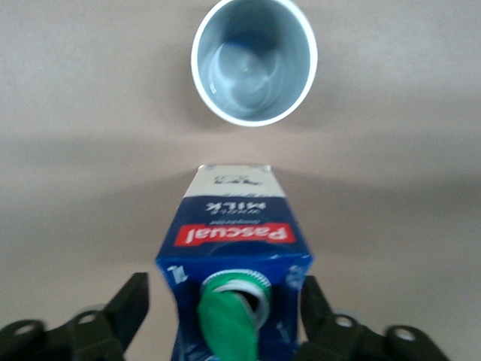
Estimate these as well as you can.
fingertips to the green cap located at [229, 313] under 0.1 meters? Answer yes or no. yes
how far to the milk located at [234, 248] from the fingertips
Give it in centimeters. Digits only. 4.6
